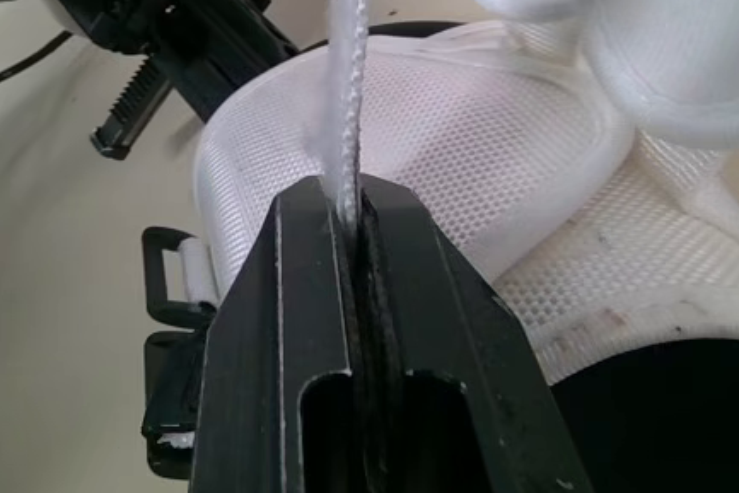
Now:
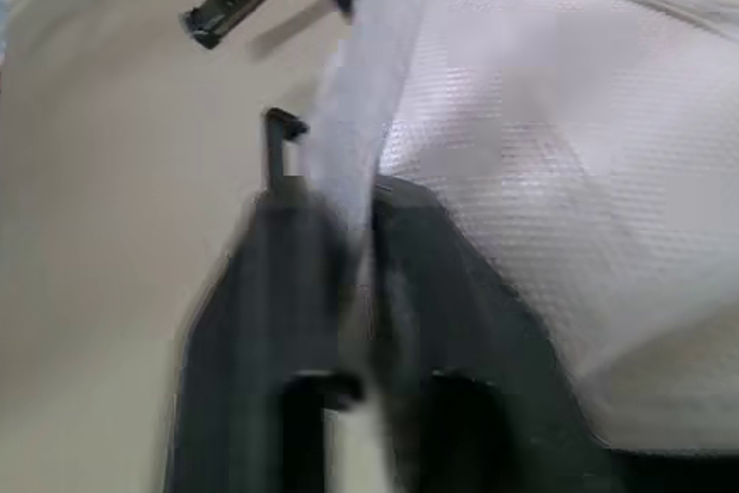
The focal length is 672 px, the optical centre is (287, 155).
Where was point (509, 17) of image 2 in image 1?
[304, 107]
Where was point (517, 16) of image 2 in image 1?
[310, 104]
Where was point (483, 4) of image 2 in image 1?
[283, 100]
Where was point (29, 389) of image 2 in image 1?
out of view
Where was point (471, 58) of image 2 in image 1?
[274, 151]
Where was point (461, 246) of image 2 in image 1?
on the gripper
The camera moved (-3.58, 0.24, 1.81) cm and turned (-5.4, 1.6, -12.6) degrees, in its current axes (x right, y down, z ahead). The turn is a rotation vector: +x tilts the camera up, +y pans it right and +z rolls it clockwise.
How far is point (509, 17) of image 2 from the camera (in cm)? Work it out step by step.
Match in image 1: (304, 107)
Lens distortion: small
Without the rotation = (304, 107) rotated by (5.4, -1.6, 12.6) degrees = (303, 46)
Parallax in x = 303 - 509 = -206 px
Pixels from centre = 303 - 287 = 16 px
Depth = (focal length * move right - pixels from centre * move ahead) / parallax = (672 * (-3.58) - 16 * 1.81) / (-206) = (-2405.76 - 28.96) / (-206) = -2434.72 / (-206) = 11.8 cm
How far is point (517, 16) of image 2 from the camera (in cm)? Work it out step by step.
Match in image 1: (310, 104)
Lens distortion: small
Without the rotation = (310, 104) rotated by (5.4, -1.6, 12.6) degrees = (309, 45)
Parallax in x = 309 - 517 = -208 px
Pixels from centre = 309 - 287 = 22 px
Depth = (focal length * move right - pixels from centre * move ahead) / parallax = (672 * (-3.58) - 22 * 1.81) / (-208) = (-2405.76 - 39.82) / (-208) = -2445.58 / (-208) = 11.8 cm
